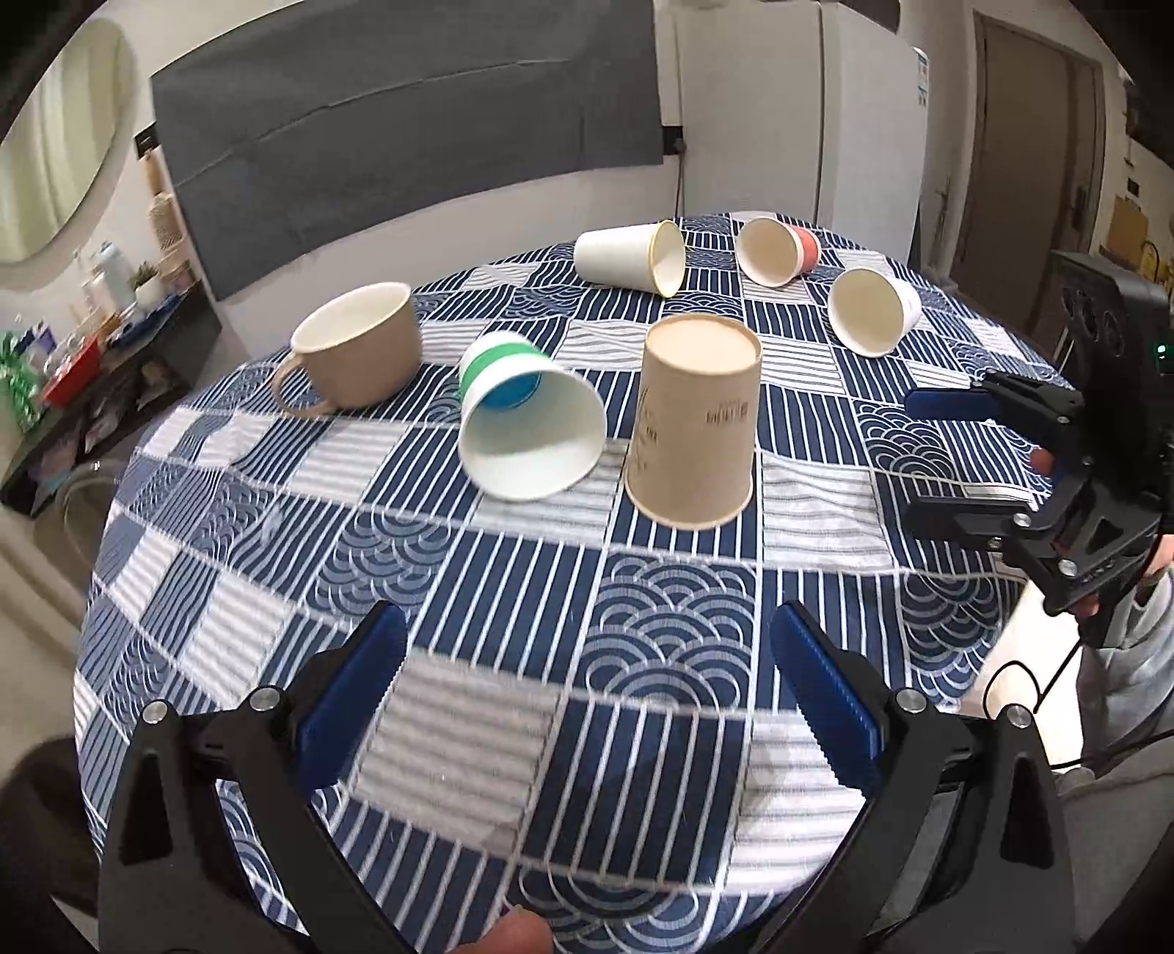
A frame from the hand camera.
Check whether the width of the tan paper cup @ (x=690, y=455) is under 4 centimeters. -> No.
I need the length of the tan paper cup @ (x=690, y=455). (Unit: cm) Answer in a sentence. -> The estimated length of the tan paper cup @ (x=690, y=455) is 10.3 centimeters.
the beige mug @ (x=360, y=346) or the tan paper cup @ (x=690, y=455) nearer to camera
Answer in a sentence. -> When the beige mug @ (x=360, y=346) and the tan paper cup @ (x=690, y=455) are compared by distance to the camera, the closer is the tan paper cup.
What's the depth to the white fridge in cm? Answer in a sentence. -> The camera sees the white fridge at a depth of 64.7 centimeters.
